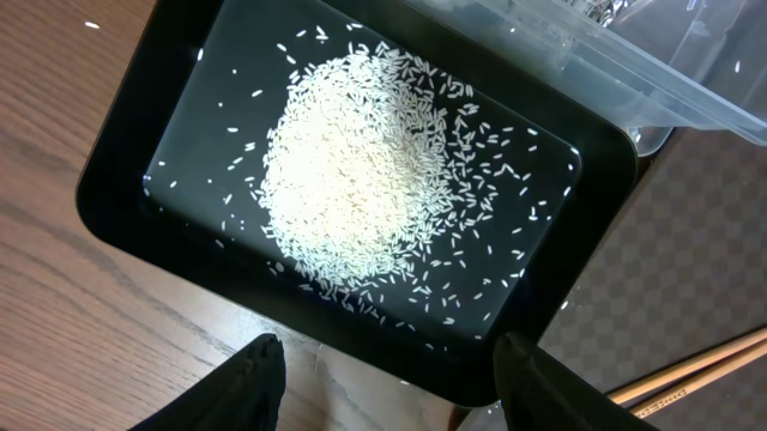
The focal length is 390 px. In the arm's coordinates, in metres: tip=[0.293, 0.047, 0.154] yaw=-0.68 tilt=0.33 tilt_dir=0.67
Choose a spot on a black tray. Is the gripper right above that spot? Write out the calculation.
Black tray: pixel (161, 226)
Where the gripper would land: (365, 235)
Error right in the image: about -0.132 m
Error up in the image: about 0.005 m
Image right, in the arm's axes = (cos(yaw), sin(yaw)) = (cos(-0.68), sin(-0.68)) = (0.778, -0.629)
Image up, in the arm's axes = (-sin(yaw), cos(yaw)) = (0.629, 0.778)
Move = error right * image right + error up * image up = -0.132 * (0.778, -0.629) + 0.005 * (0.629, 0.778) = (-0.100, 0.087) m
Target = tip + move = (0.293, 0.047) + (-0.100, 0.087) = (0.193, 0.134) m
Distance to move = sqrt((-0.100)^2 + 0.087^2) = 0.133 m
Lined up (within 0.02 m)? 0.133 >= 0.02, so no
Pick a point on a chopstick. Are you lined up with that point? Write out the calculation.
Chopstick: pixel (725, 351)
Where the gripper would land: (365, 235)
Error right in the image: about 0.267 m
Error up in the image: about -0.088 m
Image right, in the arm's axes = (cos(yaw), sin(yaw)) = (cos(-0.68), sin(-0.68)) = (0.778, -0.629)
Image up, in the arm's axes = (-sin(yaw), cos(yaw)) = (0.629, 0.778)
Move = error right * image right + error up * image up = 0.267 * (0.778, -0.629) + (-0.088) * (0.629, 0.778) = (0.152, -0.236) m
Target = tip + move = (0.293, 0.047) + (0.152, -0.236) = (0.445, -0.189) m
Distance to move = sqrt(0.152^2 + (-0.236)^2) = 0.281 m
Lined up (within 0.02 m)? 0.281 >= 0.02, so no
